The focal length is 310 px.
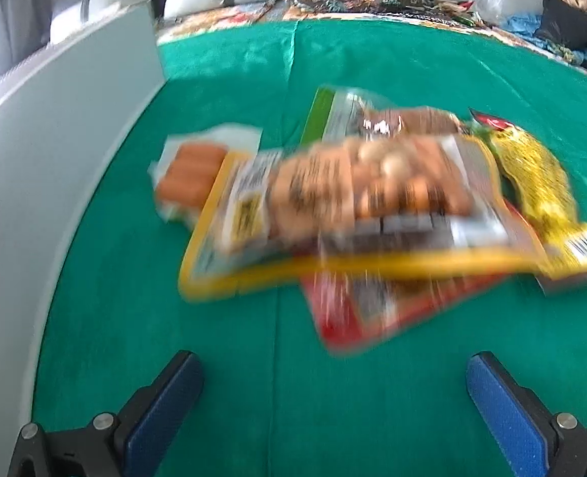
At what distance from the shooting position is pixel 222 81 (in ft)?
0.92

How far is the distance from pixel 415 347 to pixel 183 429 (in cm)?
10.0

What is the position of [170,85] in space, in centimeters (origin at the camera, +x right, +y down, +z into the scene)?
(-13.8, -16.8, 29.4)

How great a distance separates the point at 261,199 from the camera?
5.26 inches

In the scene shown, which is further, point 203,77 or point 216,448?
point 203,77

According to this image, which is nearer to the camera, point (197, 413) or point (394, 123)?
point (197, 413)

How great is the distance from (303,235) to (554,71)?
566mm

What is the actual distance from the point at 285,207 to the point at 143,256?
0.09 metres

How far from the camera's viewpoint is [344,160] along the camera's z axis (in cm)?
13.0

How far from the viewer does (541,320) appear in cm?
11.0

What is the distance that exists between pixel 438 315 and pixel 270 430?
0.275 feet

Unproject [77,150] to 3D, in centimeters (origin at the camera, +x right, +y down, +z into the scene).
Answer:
(-15.4, -6.4, 17.5)

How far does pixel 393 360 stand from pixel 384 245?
0.05 metres

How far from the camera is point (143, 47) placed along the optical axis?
23.8 cm

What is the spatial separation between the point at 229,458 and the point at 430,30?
1.872ft

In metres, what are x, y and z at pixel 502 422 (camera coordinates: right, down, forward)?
(0.062, 0.055, 0.066)

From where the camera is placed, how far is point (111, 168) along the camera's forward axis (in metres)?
0.21

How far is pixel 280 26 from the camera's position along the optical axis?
405mm

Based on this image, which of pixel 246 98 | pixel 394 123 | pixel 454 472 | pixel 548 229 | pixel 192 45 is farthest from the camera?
pixel 192 45

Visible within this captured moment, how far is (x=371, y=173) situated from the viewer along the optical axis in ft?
0.40

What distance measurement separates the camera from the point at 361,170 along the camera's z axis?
0.411 ft

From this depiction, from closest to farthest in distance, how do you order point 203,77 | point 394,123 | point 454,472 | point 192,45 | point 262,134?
point 454,472, point 394,123, point 262,134, point 203,77, point 192,45

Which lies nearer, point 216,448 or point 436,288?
point 216,448
